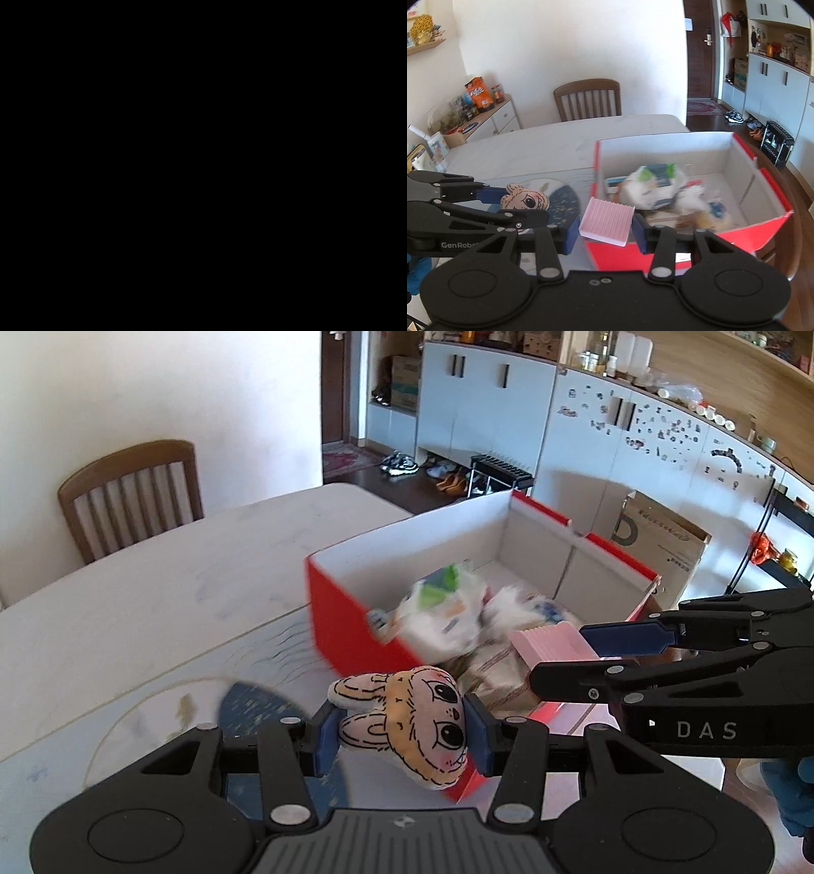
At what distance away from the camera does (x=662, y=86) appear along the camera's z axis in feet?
3.893

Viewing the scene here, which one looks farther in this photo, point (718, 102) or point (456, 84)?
point (718, 102)

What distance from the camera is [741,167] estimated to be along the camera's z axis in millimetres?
297

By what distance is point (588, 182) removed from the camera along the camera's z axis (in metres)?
0.427

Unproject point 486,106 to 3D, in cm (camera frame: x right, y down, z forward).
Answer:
(-83.0, -46.1, 105.7)

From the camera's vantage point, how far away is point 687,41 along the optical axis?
212.1 centimetres

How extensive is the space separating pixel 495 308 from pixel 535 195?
5.47 inches

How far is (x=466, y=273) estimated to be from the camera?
4.4cm

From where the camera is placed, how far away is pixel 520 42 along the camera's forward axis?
960mm

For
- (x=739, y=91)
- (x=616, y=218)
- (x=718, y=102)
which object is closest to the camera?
(x=616, y=218)

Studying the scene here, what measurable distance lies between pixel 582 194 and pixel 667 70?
1134 mm

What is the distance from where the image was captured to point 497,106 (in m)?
1.107

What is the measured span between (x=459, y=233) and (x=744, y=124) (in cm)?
282.1

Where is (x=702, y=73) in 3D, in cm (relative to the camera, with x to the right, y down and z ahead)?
(153.9, -161.4, 244.1)

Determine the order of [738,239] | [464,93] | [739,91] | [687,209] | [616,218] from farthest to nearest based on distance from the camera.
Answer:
1. [739,91]
2. [464,93]
3. [687,209]
4. [738,239]
5. [616,218]

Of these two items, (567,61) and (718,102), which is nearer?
(567,61)

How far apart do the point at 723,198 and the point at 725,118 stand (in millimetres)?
2479

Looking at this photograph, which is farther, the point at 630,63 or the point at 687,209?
the point at 630,63

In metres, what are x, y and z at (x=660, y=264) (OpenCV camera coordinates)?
(0.019, 0.033, 0.061)

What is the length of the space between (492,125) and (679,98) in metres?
1.301

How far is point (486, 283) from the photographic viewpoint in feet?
0.143

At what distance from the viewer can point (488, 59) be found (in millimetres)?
1004

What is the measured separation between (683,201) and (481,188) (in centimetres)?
27.8
